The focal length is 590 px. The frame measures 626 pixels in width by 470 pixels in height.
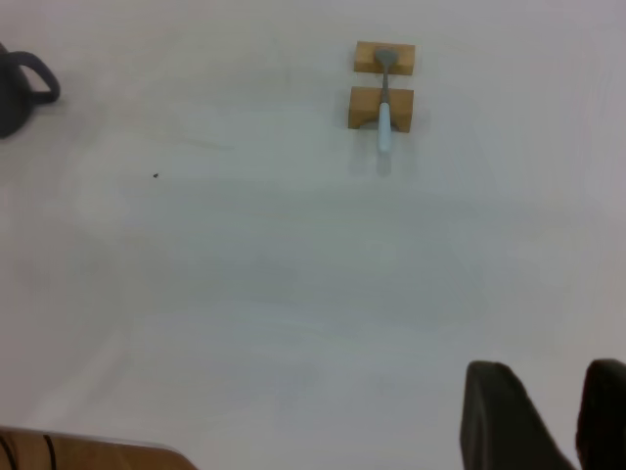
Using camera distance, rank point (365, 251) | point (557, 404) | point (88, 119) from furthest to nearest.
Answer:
point (88, 119) → point (365, 251) → point (557, 404)

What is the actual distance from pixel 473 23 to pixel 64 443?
570 millimetres

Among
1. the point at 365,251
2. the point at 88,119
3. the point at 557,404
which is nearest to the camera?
the point at 557,404

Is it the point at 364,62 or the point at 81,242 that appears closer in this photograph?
the point at 81,242

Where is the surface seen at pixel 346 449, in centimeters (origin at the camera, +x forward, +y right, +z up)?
(44.2, 2.9, -15.5)

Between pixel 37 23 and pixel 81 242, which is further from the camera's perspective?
pixel 37 23

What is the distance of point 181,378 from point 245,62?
344 millimetres

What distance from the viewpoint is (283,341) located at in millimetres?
484

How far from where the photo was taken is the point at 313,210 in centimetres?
54.5

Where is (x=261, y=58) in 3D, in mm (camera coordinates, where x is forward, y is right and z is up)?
(640, -50, 195)

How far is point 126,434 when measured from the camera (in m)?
0.453

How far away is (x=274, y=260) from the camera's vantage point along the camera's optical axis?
521 millimetres

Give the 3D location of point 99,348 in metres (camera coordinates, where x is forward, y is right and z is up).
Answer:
(0.487, -0.170, -0.088)

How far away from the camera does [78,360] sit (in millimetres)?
483

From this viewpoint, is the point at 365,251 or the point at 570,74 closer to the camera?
the point at 365,251

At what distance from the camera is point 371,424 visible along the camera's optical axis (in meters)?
0.450

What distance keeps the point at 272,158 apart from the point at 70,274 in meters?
0.211

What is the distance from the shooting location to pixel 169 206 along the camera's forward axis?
21.74 inches

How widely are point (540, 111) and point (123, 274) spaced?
42.6cm

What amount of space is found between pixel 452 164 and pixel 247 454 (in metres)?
0.317

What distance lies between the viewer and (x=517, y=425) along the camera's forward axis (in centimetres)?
9.5

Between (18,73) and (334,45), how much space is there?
0.323m

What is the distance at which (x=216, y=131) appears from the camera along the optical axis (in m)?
0.593
